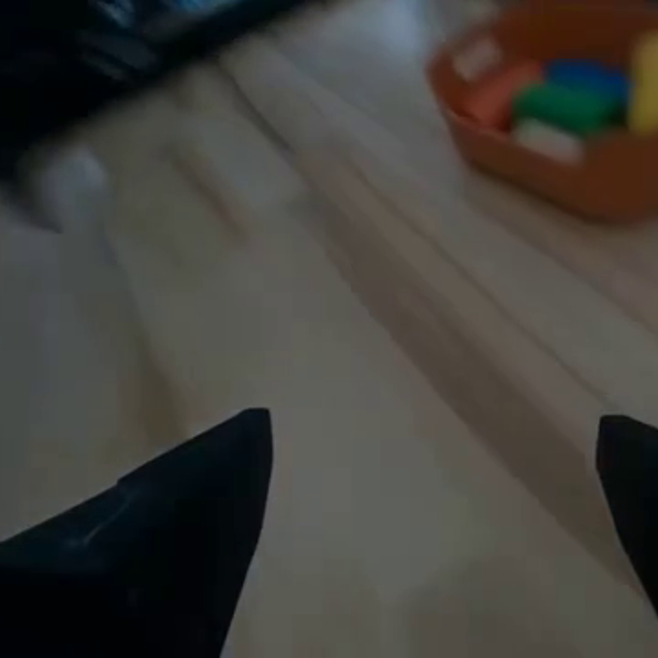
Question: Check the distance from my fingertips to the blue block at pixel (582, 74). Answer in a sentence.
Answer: The straight-line distance between the gripper tips and the blue block at pixel (582, 74) is 0.298m.

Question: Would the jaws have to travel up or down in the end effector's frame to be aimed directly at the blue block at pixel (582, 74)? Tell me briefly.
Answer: You'd move up.

